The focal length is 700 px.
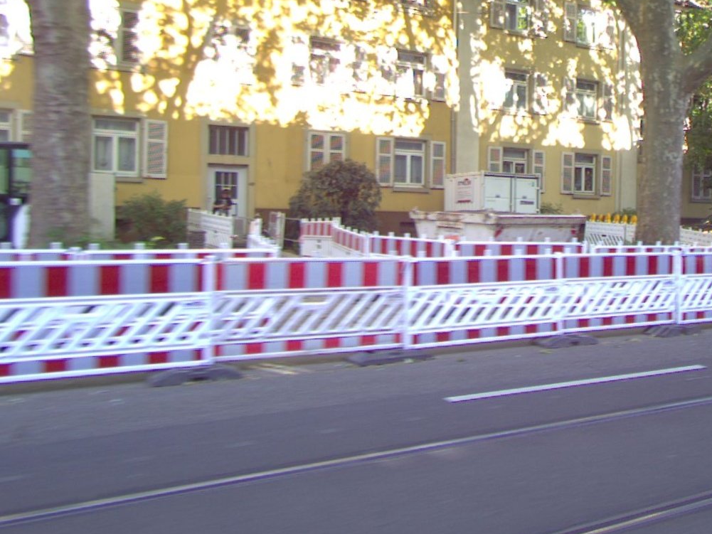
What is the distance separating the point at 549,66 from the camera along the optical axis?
2617 centimetres

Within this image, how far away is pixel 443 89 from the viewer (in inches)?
944

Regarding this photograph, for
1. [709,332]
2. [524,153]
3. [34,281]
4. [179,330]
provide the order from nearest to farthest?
[34,281] → [179,330] → [709,332] → [524,153]

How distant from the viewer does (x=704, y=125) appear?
2956cm

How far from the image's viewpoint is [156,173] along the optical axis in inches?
821

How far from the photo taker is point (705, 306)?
30.9 feet

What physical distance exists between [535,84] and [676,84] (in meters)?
13.4

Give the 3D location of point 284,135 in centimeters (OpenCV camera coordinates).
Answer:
(-215, -395, 2211)

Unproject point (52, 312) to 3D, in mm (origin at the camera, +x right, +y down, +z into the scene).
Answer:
(-3096, 431, 7878)

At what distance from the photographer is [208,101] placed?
21161mm

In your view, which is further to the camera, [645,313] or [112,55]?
[112,55]

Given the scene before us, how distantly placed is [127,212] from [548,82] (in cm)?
1627

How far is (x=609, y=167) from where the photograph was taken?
27755 millimetres

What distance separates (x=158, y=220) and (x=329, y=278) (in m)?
11.9

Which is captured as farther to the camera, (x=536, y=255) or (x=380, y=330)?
(x=536, y=255)

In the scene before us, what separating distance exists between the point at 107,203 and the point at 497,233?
12.6 metres

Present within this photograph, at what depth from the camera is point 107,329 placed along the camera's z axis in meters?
7.49

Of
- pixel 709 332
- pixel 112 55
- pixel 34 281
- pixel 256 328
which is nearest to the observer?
pixel 34 281

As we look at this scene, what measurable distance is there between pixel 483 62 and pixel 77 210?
18657mm

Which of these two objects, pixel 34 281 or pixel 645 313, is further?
pixel 645 313

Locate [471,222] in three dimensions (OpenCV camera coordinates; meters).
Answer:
(2.01, -0.73, 11.91)

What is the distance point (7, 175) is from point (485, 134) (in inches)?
679

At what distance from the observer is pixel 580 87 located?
2706 cm
